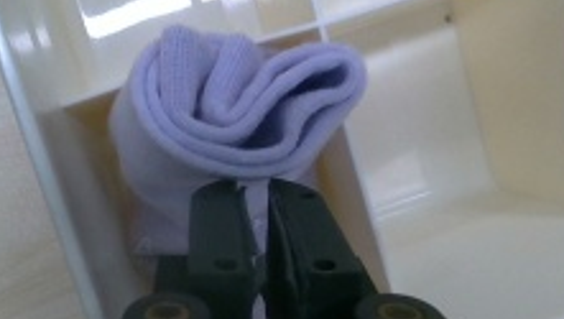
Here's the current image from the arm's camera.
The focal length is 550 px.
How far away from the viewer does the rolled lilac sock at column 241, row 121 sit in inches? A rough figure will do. Around 3 inches.
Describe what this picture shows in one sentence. A black gripper is at a rolled lilac piece of fabric, which sits in one compartment of a pale divided tray.
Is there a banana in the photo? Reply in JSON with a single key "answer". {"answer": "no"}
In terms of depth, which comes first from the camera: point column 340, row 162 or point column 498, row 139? Point column 340, row 162.
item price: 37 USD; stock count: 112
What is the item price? 37 USD
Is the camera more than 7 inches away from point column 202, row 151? No.
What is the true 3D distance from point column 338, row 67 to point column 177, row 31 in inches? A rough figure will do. Around 1 inch.
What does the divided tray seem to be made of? It seems to be made of smooth, shiny plastic.
